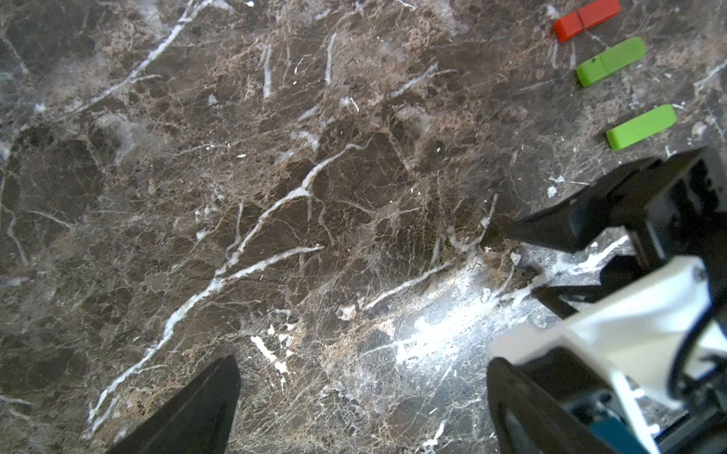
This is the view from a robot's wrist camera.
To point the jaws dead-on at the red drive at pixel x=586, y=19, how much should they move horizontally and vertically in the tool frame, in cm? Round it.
right by 19 cm, then up by 14 cm

